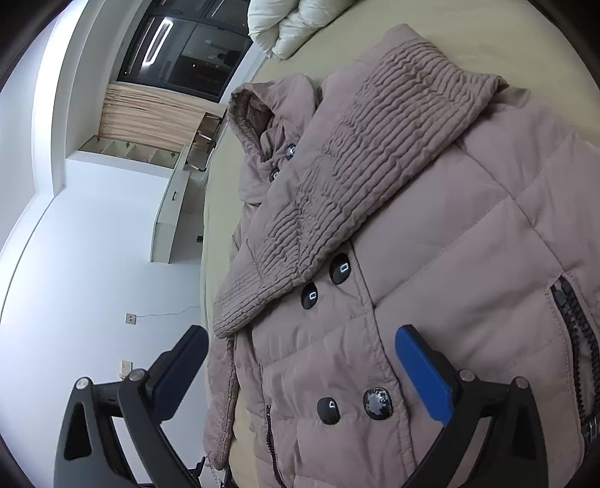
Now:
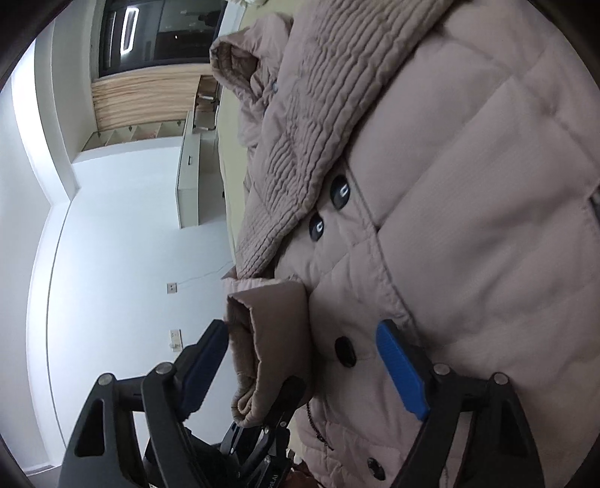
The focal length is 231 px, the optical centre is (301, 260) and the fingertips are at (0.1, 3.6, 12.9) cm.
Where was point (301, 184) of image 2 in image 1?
[305, 256]
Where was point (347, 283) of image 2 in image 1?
[339, 350]
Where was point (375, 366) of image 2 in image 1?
[359, 422]
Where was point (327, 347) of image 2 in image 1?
[308, 406]
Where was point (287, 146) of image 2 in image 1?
[294, 215]
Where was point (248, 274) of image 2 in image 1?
[226, 327]
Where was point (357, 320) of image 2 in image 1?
[346, 383]
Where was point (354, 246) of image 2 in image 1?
[351, 319]
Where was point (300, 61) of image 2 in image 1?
[327, 138]
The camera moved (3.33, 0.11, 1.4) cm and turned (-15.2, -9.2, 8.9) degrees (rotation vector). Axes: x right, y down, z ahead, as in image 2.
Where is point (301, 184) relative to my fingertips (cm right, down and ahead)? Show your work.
Same point in image 1: (305, 256)
Lens distortion: small
Without the rotation = (305, 256) rotated by (15.2, 9.2, -8.9) degrees = (338, 189)
Shift in x = 338 − 301 = 37 px
Pixels from centre = 338 − 301 = 37 px
Depth = (focal length × move right − pixels from centre × move ahead) ÷ shift = (231 × 3.33 − 37 × 1.4) ÷ 37 = (769.23 − 51.8) ÷ 37 = 717.43 ÷ 37 = 19.4 cm
Right of the camera ≈ 0.0 cm
Down from the camera ≈ -6.6 cm
Offset = (right, down, depth) − fingertips = (0.0, -6.6, 19.4) − (0.1, 3.6, 12.9) = (-0.1, -10.2, 6.5) cm
Is that point where the fingertips would close? no
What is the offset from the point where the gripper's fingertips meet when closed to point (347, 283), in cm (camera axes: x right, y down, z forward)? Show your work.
Same point in image 1: (339, 350)
Lens distortion: too large to triangulate
Depth ≈ 16.8 cm
Right of the camera = (x − centre x) × depth ÷ focal length = (347 − 301) × 16.8 ÷ 231 = 3.3 cm
Down from the camera = (y − centre y) × depth ÷ focal length = (283 − 260) × 16.8 ÷ 231 = 1.7 cm
Offset = (right, down, depth) − fingertips = (3.3, 1.7, 16.8) − (0.1, 3.6, 12.9) = (3.2, -1.9, 3.9) cm
Is that point where the fingertips would close? no
